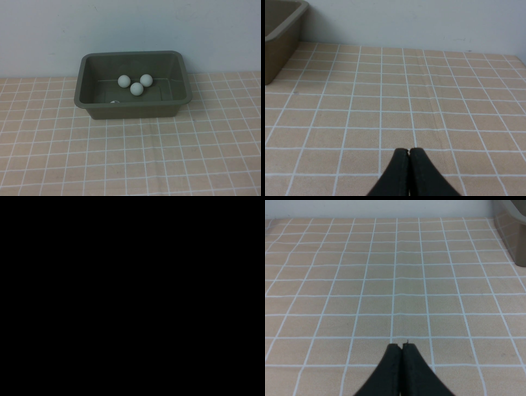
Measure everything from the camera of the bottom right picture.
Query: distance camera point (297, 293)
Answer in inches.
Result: 13.8
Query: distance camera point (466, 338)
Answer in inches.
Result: 11.2
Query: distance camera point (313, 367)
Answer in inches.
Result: 10.3
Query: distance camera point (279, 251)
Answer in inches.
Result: 17.2
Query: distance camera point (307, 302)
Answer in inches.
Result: 13.2
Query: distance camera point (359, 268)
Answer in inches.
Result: 15.5
